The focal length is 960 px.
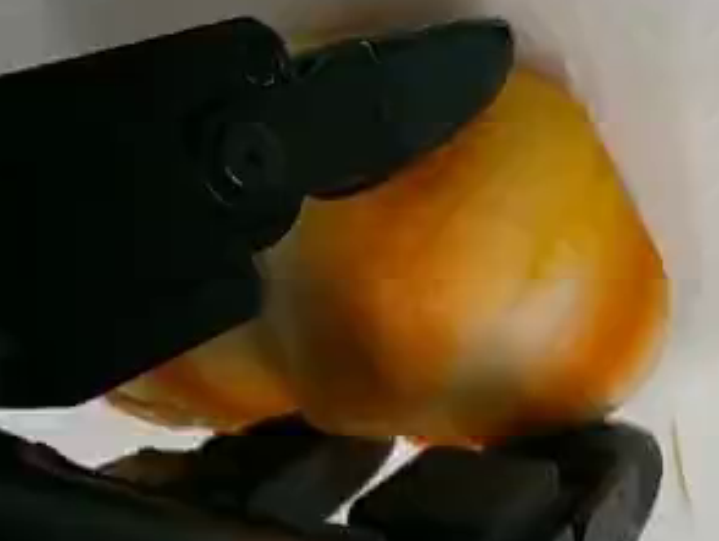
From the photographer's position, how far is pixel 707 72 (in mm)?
147

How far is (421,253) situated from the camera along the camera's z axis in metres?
0.13

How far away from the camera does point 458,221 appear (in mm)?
126

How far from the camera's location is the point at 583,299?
0.441 ft

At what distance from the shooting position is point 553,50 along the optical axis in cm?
14.8

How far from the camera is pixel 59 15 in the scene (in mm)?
158

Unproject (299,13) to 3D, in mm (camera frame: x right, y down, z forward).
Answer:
(-9, -39, 151)

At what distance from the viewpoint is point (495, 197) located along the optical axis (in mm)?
127

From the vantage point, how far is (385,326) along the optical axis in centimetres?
12.9

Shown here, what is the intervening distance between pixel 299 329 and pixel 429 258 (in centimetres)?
1.9

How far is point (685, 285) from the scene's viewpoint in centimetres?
17.5

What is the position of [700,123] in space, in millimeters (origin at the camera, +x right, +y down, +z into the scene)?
(55, -24, 153)

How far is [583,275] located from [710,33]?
0.04 metres

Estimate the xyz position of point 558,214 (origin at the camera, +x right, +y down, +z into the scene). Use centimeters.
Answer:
(2.8, -0.8, 13.3)
